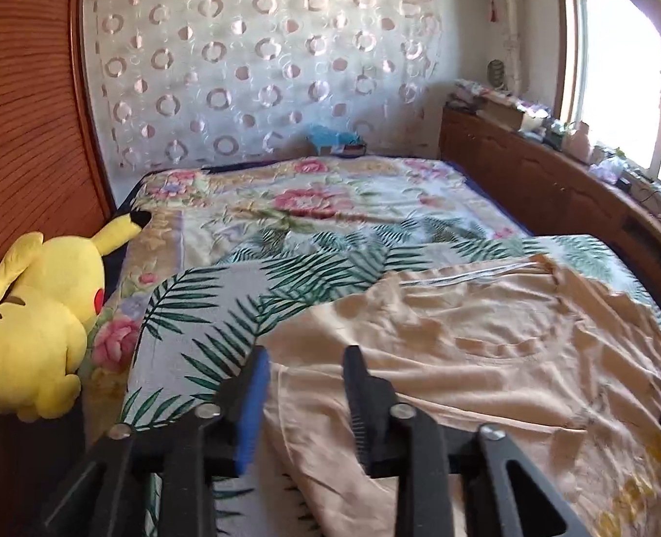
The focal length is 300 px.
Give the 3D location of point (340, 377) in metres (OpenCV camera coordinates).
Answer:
(0.007, 0.066, 0.174)

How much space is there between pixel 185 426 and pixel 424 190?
116.1cm

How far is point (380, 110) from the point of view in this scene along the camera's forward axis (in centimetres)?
175.2

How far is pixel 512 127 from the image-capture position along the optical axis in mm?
1330

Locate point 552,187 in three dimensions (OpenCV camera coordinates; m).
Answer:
(1.115, -0.413, 1.158)

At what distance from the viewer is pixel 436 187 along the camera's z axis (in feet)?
3.726

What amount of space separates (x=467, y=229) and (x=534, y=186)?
85.5 cm

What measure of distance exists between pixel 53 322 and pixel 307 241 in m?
0.585

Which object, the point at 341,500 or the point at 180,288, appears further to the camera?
the point at 180,288

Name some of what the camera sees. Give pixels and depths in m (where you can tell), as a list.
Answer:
- bed cover (226,306): 0.228 m
- yellow plush toy (36,330)
- wooden cabinet (557,189)
- T-shirt (484,369): 0.181 m

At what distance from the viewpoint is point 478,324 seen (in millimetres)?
219

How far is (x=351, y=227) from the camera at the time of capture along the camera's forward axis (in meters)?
0.818

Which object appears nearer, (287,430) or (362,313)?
(287,430)

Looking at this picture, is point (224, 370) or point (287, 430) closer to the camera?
point (287, 430)

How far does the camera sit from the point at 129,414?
145mm

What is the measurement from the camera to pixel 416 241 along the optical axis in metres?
0.766

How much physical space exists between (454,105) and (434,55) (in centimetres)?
38.1

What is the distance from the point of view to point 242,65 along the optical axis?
1410mm
